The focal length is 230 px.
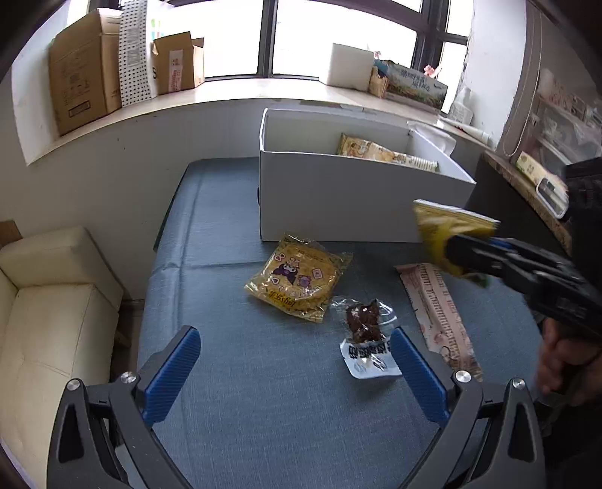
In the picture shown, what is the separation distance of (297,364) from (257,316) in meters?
0.061

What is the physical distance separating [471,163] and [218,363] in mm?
831

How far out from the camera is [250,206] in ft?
1.085

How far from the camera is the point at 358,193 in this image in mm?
240

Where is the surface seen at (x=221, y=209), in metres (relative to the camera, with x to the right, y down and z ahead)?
(-0.111, -0.076, 0.323)

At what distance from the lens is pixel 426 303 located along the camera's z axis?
0.227 meters

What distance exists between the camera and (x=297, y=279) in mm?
232

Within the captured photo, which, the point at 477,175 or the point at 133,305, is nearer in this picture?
the point at 477,175

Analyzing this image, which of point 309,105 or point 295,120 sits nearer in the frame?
point 295,120

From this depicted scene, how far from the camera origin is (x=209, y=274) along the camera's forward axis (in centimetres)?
24.6

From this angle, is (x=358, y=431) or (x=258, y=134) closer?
(x=358, y=431)

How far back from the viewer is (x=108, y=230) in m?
0.494

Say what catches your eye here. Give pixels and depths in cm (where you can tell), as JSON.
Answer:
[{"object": "long pink-and-brown printed wrapper", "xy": [440, 312], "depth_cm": 21.1}, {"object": "blue-grey cloth-covered table", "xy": [241, 406], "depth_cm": 16.2}, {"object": "yellow cartoon-printed snack packet", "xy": [297, 278], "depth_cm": 23.2}, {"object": "cream leather sofa", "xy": [49, 301]}, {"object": "open white cardboard box", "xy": [339, 203], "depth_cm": 24.9}]

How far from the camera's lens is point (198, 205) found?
325 millimetres

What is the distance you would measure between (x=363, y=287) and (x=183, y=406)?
22.2 cm

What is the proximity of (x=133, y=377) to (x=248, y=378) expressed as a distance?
0.435ft

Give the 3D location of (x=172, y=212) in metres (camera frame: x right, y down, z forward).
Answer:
(-0.192, -0.075, 0.316)

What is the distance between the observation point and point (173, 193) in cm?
47.4
